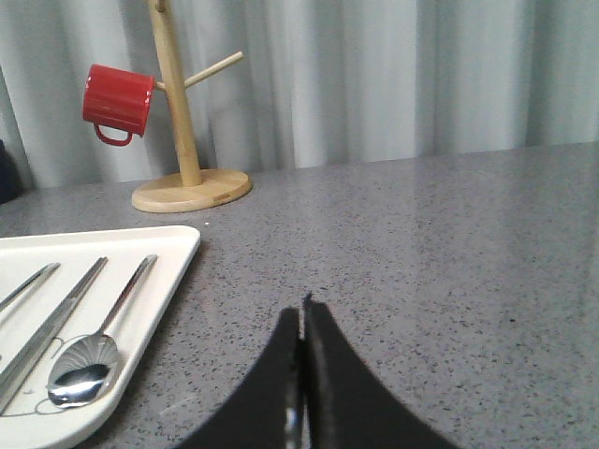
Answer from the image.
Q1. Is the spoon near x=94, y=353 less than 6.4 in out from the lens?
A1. No

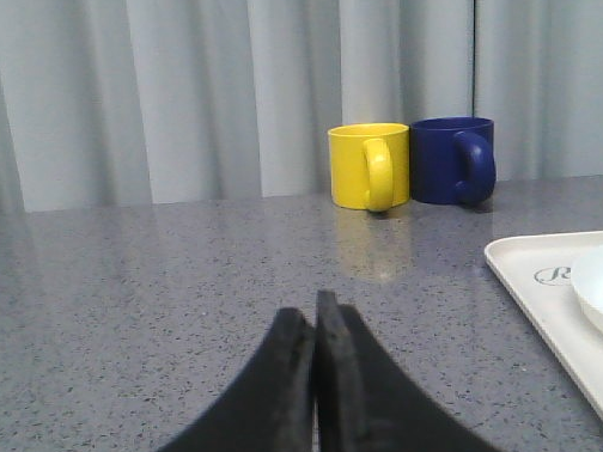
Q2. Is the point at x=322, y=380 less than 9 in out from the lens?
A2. Yes

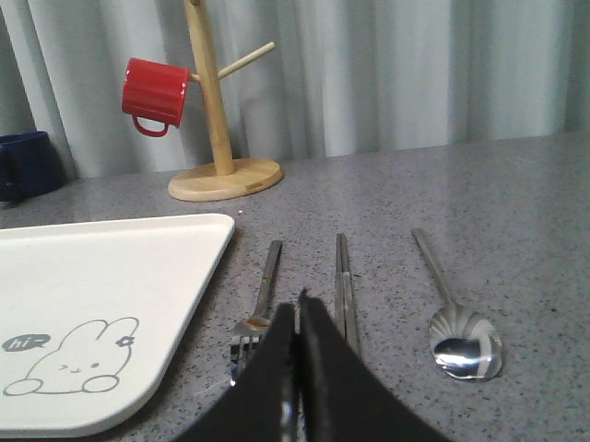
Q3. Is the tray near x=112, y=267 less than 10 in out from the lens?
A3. No

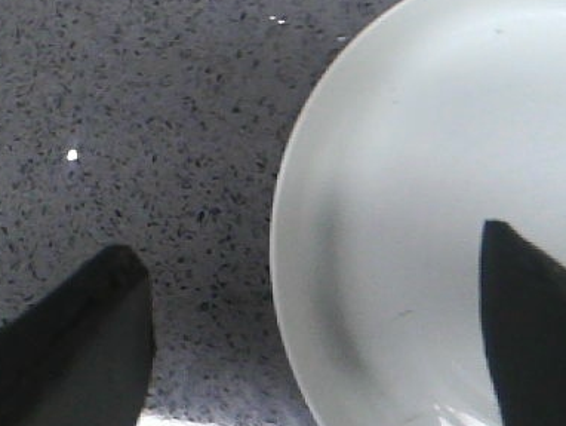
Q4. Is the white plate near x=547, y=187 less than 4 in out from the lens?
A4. No

